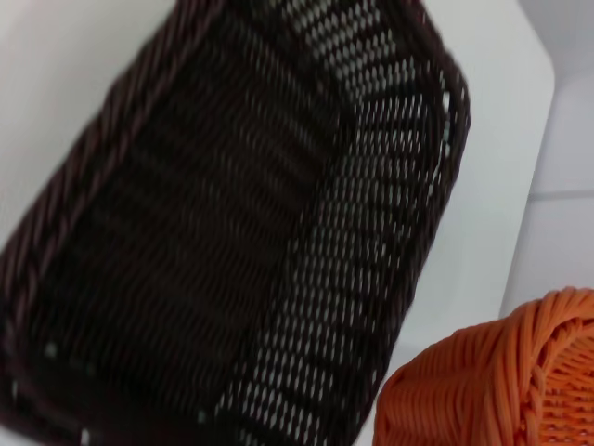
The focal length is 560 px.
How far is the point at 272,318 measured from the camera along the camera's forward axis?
383 mm

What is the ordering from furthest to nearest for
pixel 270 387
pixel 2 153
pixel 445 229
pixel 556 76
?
pixel 556 76, pixel 445 229, pixel 270 387, pixel 2 153

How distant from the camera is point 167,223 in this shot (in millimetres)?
332

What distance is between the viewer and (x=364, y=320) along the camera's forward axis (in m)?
0.346

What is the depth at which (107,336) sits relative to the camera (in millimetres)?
306

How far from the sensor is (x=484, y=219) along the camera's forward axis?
1.910ft

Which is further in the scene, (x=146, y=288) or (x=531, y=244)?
(x=531, y=244)

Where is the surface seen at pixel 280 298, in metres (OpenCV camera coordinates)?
(-0.016, 0.051, 0.387)

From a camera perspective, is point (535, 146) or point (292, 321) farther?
point (535, 146)

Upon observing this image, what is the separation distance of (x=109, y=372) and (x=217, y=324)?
72mm

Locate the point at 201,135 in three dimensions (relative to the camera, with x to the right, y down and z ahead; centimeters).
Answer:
(-6.3, -5.5, 34.8)

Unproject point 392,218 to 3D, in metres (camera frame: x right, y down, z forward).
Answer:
(0.058, -0.004, 0.366)

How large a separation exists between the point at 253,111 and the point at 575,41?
487mm

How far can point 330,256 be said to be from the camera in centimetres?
38.6

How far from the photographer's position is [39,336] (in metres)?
0.282

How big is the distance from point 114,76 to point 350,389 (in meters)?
0.222

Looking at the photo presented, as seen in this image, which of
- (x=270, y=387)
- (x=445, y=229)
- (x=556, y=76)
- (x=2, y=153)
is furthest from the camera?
(x=556, y=76)

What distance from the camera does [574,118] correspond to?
2.115 feet

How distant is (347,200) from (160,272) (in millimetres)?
142

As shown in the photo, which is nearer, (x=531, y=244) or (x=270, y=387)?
(x=270, y=387)

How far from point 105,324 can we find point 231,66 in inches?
6.98

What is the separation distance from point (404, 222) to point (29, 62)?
229 mm

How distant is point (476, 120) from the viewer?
576mm
